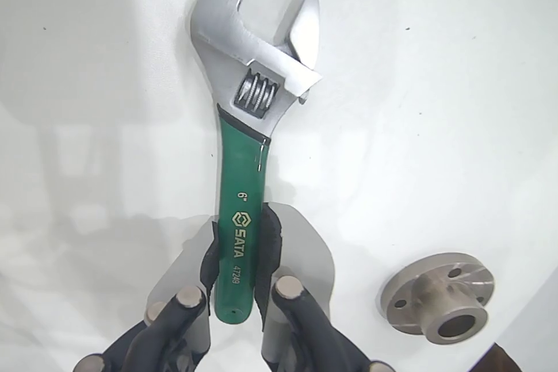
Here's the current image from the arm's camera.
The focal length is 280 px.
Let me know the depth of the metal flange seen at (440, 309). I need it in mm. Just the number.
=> 125
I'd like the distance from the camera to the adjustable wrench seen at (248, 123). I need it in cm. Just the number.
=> 9.0
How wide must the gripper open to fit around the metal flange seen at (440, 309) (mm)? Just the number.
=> 45
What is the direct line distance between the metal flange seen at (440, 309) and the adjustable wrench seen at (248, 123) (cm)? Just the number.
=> 12.3
